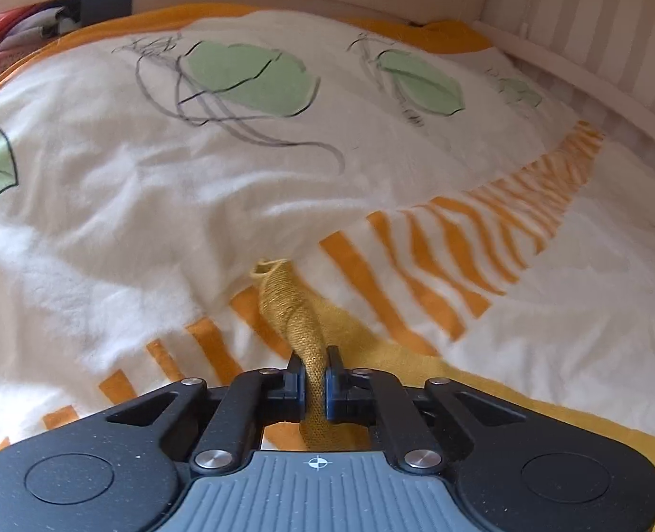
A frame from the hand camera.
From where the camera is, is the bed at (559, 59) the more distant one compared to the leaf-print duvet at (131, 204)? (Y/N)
Y
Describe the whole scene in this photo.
A dark gripper at the bottom of the view is pinching a piece of mustard-yellow cloth. Behind it is a large spread of white fabric printed with orange stripes and green shapes with dark line drawings. A light rail and a striped surface can be seen at the upper right.
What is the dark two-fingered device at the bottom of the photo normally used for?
Gripping and picking things up
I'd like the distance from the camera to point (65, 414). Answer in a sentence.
Its depth is about 11 centimetres.
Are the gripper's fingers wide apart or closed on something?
Closed on something
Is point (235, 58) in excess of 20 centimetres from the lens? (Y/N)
Y
